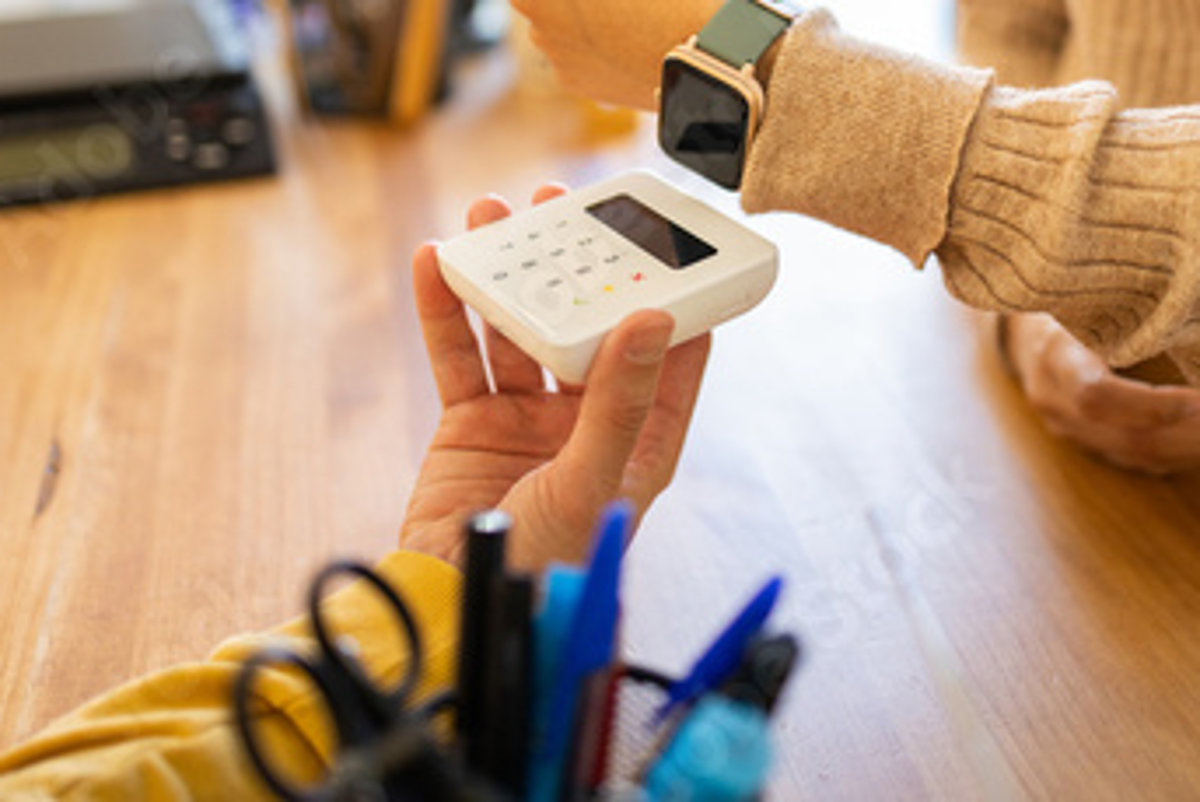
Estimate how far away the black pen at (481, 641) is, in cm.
35.2
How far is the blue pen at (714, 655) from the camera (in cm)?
37.4
